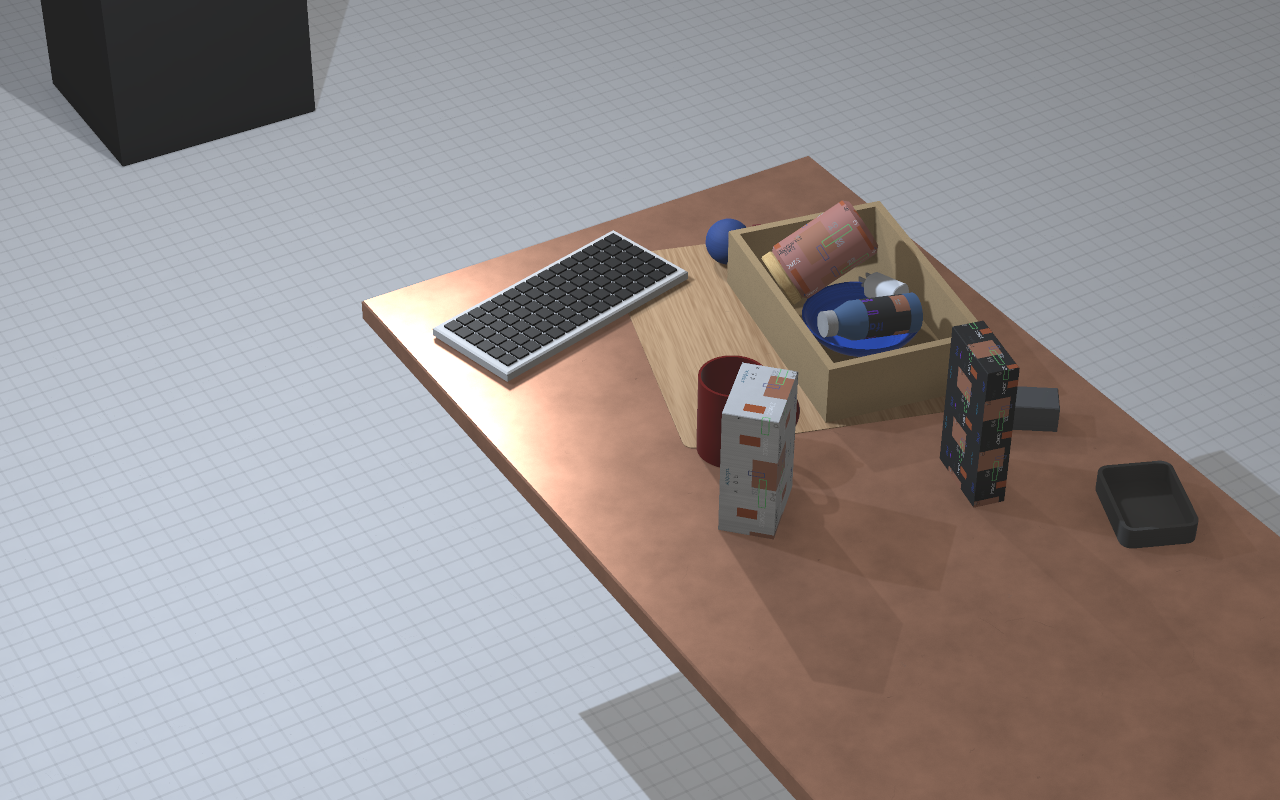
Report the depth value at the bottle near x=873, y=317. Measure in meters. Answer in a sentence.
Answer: From where the picture was taken, the bottle near x=873, y=317 is about 3.02 metres away.
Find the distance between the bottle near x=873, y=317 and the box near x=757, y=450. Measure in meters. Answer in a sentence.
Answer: From the bottle near x=873, y=317 to the box near x=757, y=450 it is 0.34 metres.
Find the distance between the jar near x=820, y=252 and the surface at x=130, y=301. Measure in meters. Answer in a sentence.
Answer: Going straight from the jar near x=820, y=252 to the surface at x=130, y=301 covers 1.71 metres.
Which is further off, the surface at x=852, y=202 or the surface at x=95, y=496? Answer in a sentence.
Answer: Of the pair the surface at x=852, y=202 and the surface at x=95, y=496, the one farther out is the surface at x=95, y=496.
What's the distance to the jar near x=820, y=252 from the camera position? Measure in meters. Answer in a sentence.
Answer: The range from the camera to the jar near x=820, y=252 is 3.08 metres.
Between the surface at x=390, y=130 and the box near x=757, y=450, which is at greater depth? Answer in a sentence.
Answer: For the surface at x=390, y=130 versus the box near x=757, y=450, the deeper object is the surface at x=390, y=130.
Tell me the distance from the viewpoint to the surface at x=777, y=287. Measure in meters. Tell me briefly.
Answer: The surface at x=777, y=287 is at a depth of 3.07 metres.
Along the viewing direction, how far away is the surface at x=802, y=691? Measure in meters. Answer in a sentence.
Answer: In this image, the depth of the surface at x=802, y=691 is roughly 2.64 metres.
